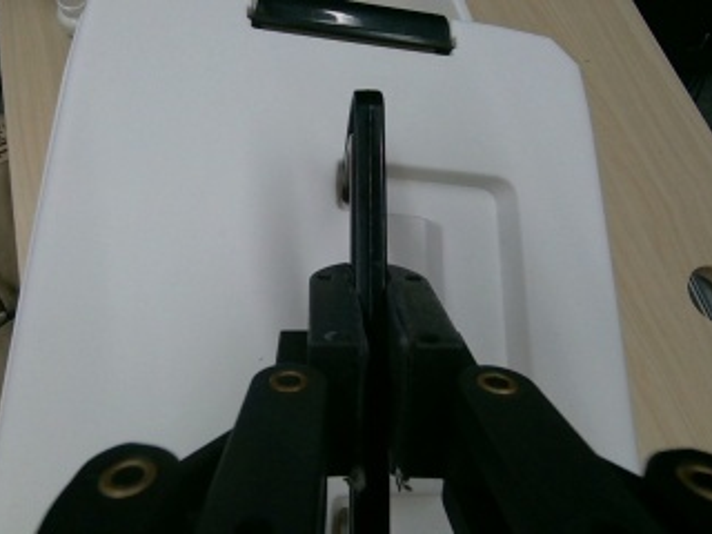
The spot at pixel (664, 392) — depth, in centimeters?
Around 37.5 centimeters.
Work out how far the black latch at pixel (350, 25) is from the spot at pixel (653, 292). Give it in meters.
Approximately 0.354 meters.
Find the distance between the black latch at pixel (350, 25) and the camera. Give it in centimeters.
About 15.5 centimeters.
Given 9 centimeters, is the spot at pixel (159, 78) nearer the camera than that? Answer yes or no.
No.
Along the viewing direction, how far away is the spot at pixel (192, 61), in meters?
Approximately 0.148 meters.
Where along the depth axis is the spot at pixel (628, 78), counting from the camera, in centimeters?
The camera is 47.1 centimeters from the spot at pixel (628, 78).
